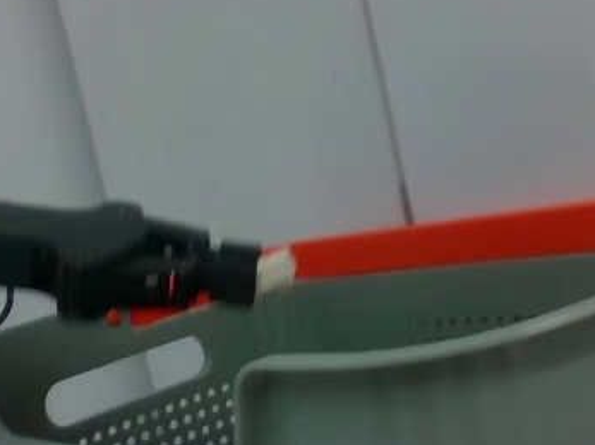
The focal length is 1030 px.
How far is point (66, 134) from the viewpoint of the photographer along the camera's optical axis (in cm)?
91.0

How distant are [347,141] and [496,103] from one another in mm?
115

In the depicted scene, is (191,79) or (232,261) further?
(191,79)

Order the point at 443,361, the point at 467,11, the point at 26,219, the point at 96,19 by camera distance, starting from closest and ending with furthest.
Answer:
1. the point at 443,361
2. the point at 26,219
3. the point at 467,11
4. the point at 96,19

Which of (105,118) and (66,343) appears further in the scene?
(105,118)

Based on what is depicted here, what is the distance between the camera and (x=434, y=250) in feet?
1.855

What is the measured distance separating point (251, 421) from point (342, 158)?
1.113 ft

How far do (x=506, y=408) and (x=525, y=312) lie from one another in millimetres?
262

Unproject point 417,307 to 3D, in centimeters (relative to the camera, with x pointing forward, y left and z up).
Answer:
(57.7, -6.6, -4.7)

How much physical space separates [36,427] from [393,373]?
0.339 meters

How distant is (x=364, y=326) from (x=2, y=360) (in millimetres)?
208

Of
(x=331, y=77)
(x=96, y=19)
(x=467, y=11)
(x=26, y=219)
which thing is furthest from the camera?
(x=96, y=19)

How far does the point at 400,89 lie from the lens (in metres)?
0.572

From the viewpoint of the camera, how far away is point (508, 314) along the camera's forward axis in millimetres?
529

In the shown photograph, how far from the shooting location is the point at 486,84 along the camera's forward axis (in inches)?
20.70

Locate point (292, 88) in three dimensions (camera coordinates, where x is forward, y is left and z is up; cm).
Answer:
(64.2, 0.3, 8.2)

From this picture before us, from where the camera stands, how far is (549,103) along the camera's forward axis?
1.637 feet

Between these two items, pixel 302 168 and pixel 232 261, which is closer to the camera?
pixel 232 261

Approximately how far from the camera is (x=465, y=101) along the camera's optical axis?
0.538 meters

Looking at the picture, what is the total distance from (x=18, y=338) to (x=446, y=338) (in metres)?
0.230

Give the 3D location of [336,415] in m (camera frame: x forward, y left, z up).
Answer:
(0.277, -0.011, -0.052)

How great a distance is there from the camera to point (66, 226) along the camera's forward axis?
1.476ft

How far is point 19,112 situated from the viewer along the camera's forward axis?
2.907ft
